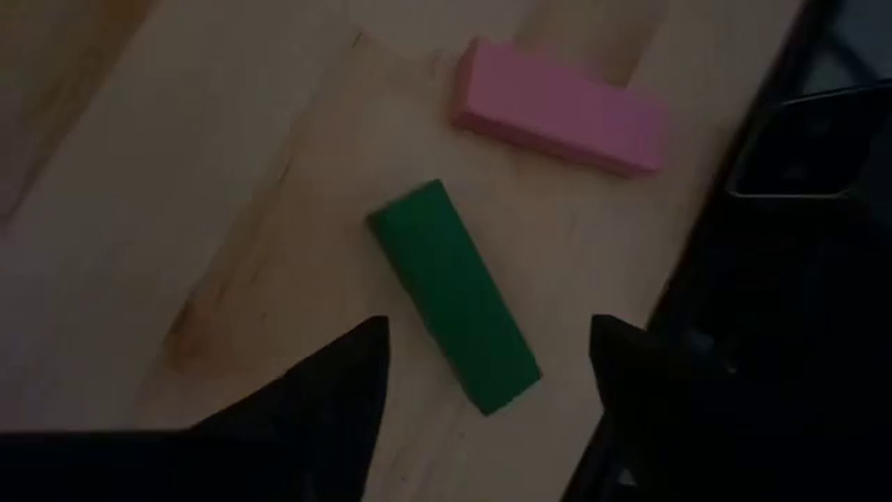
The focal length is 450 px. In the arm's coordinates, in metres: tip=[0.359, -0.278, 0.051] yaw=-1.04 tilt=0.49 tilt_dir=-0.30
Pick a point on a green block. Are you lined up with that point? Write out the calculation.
Green block: pixel (452, 294)
Going straight down, the gripper lands at: (444, 314)
Error right in the picture ≈ 0.002 m
Error up in the picture ≈ 0.006 m
Picture right, in the arm's axes = (cos(yaw), sin(yaw)) = (cos(-1.04), sin(-1.04)) = (0.506, -0.862)
Picture up, in the arm's axes = (-sin(yaw), cos(yaw)) = (0.862, 0.506)
Move = error right * picture right + error up * picture up = 0.002 * (0.506, -0.862) + 0.006 * (0.862, 0.506) = (0.006, 0.001) m
Target = tip + move = (0.359, -0.278) + (0.006, 0.001) = (0.365, -0.277) m
Distance to move = sqrt(0.006^2 + 0.001^2) = 0.006 m
Lined up (within 0.02 m)? 0.006 < 0.02, so yes
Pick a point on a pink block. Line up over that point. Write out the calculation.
Pink block: pixel (559, 109)
Going straight down, the gripper lands at: (444, 314)
Error right in the picture ≈ 0.042 m
Error up in the picture ≈ 0.067 m
Picture right, in the arm's axes = (cos(yaw), sin(yaw)) = (cos(-1.04), sin(-1.04)) = (0.506, -0.862)
Picture up, in the arm's axes = (-sin(yaw), cos(yaw)) = (0.862, 0.506)
Move = error right * picture right + error up * picture up = 0.042 * (0.506, -0.862) + 0.067 * (0.862, 0.506) = (0.079, -0.002) m
Target = tip + move = (0.359, -0.278) + (0.079, -0.002) = (0.438, -0.280) m
Distance to move = sqrt(0.079^2 + (-0.002)^2) = 0.079 m
Lined up before the move (within 0.02 m)? 0.079 >= 0.02, so no
